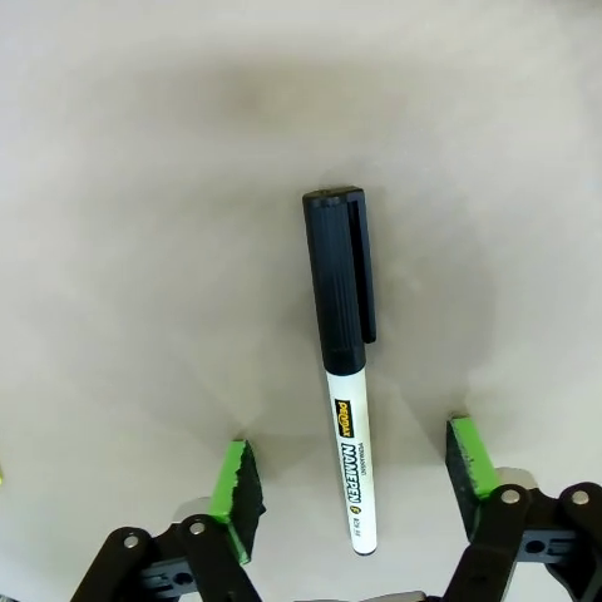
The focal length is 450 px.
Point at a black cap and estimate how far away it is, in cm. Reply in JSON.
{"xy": [334, 212], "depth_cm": 11.1}
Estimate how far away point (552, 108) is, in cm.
10.6
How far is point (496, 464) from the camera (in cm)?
15.4
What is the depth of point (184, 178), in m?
0.12
